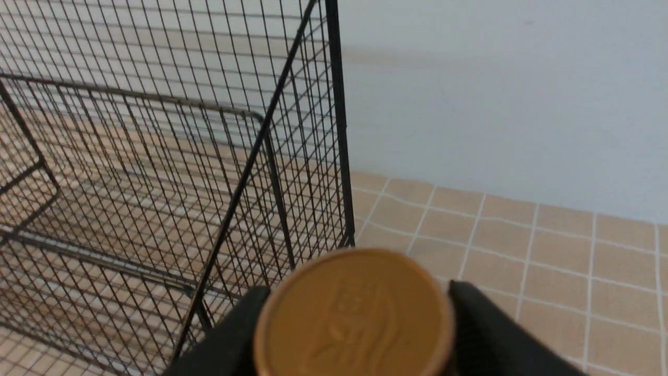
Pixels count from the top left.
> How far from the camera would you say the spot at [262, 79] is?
49.4 centimeters
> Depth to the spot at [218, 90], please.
52.9 centimeters
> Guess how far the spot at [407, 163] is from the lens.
49.6 centimeters
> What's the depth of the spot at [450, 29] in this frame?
38.3 centimeters
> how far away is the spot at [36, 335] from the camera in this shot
40.4 centimeters
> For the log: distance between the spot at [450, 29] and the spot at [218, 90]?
26.9 centimeters
